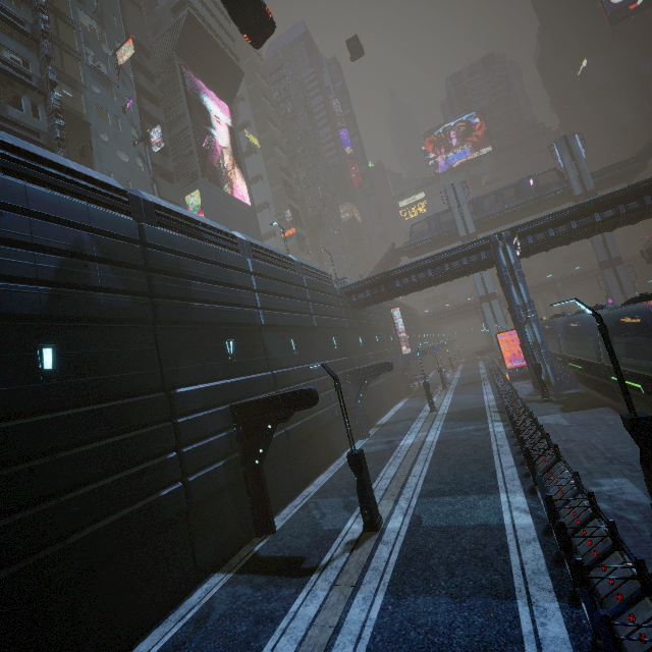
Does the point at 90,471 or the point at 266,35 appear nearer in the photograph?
the point at 90,471

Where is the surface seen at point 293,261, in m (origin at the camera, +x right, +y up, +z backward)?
(-2.23, 4.51, -22.70)

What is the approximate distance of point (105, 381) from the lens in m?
9.09

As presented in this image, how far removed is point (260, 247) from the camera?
19.1 metres

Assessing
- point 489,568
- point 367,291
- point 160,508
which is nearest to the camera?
point 489,568

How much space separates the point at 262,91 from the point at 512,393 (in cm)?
7808

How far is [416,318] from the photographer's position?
64000 mm

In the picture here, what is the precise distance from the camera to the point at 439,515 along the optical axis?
10477 mm

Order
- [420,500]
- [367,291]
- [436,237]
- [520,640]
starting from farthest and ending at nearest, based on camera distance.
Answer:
[436,237] > [367,291] > [420,500] > [520,640]

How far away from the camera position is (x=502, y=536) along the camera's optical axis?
8.69 meters

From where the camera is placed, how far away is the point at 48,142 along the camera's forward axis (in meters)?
20.1

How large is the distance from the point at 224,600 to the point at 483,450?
12055 millimetres

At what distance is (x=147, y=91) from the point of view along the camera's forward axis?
34.4 metres

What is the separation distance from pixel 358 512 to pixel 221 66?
4964 centimetres

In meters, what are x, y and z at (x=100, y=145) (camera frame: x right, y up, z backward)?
(-17.73, 14.21, -25.61)

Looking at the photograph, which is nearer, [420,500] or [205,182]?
[420,500]

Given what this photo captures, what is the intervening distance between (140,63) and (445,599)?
160 feet

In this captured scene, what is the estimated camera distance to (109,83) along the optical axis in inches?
1107

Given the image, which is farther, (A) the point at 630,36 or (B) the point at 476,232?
(A) the point at 630,36

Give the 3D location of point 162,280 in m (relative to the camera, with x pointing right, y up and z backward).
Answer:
(-5.78, 1.60, -11.53)

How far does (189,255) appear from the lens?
43.1ft

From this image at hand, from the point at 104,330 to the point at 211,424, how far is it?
185 inches

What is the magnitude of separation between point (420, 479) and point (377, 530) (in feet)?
13.6
